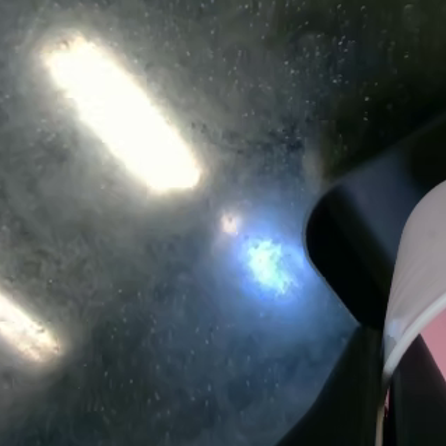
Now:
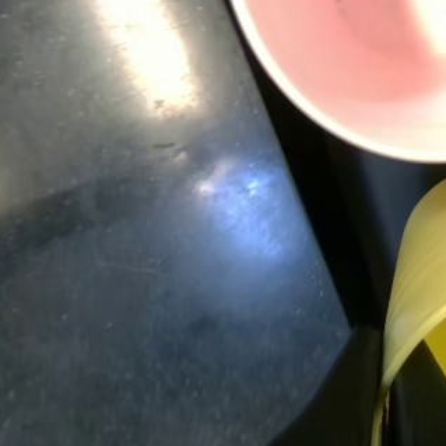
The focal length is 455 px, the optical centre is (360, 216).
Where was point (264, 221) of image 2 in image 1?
hidden
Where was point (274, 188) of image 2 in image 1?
hidden
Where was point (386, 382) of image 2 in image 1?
on the gripper
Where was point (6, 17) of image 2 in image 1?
[137, 299]
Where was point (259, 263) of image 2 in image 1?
hidden
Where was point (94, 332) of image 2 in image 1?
out of view
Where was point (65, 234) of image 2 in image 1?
[209, 431]
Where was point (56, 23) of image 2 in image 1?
[176, 292]
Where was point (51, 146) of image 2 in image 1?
[187, 375]
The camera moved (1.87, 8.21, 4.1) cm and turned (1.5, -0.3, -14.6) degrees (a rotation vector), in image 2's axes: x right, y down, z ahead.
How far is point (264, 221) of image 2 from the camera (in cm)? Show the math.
In image 1: hidden, so can't triangulate
Depth by eye ≈ 18.0 cm
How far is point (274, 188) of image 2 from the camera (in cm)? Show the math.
In image 1: hidden, so can't triangulate
Depth by eye ≈ 17.5 cm
